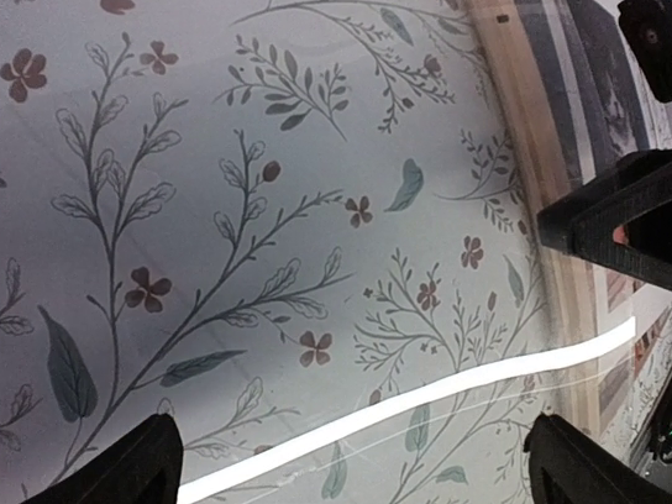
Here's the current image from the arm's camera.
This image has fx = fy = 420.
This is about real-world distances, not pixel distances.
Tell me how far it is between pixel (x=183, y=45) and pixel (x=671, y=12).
Approx. 198mm
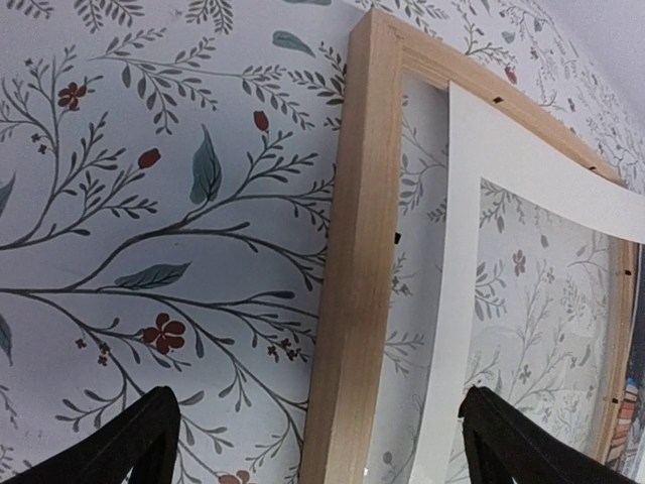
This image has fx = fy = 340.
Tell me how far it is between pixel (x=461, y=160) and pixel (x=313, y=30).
Approx. 104mm
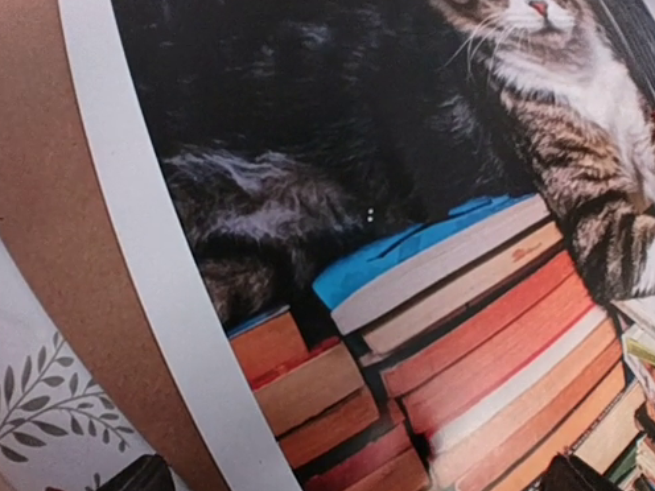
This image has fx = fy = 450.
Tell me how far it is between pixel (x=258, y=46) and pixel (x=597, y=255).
Approx. 135mm
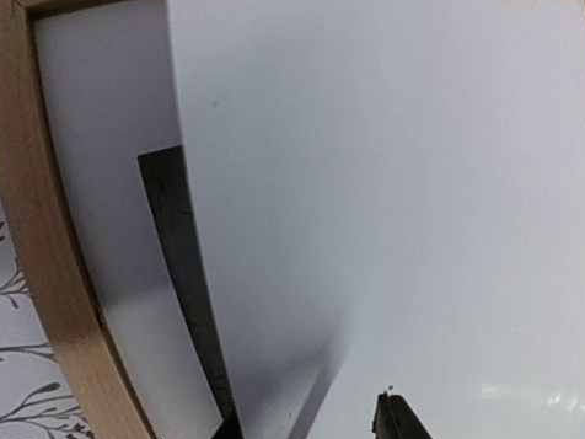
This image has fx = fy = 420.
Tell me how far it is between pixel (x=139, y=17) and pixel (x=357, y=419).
Approx. 174mm
